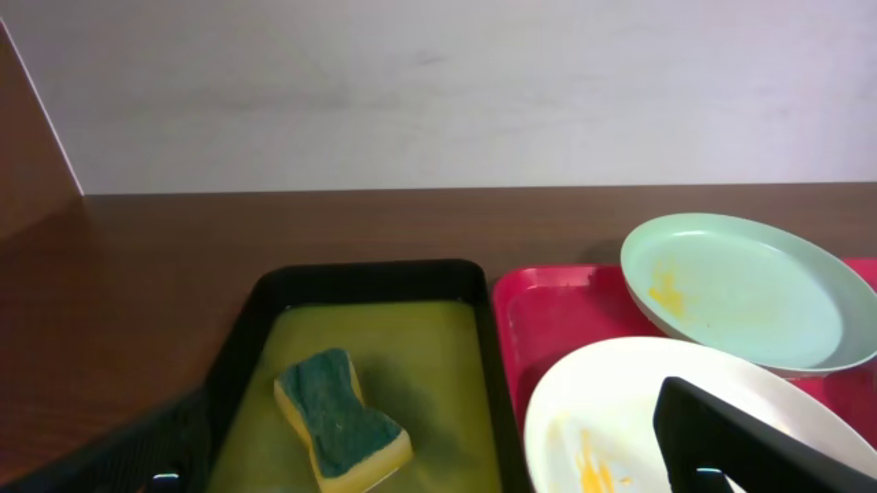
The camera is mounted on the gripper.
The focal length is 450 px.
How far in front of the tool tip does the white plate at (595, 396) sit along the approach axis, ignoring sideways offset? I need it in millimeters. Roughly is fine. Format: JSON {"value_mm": 151}
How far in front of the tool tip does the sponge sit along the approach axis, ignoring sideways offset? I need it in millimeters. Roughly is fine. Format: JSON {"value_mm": 101}
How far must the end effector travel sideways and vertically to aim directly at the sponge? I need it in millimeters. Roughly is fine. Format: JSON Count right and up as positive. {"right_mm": -45, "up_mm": -132}
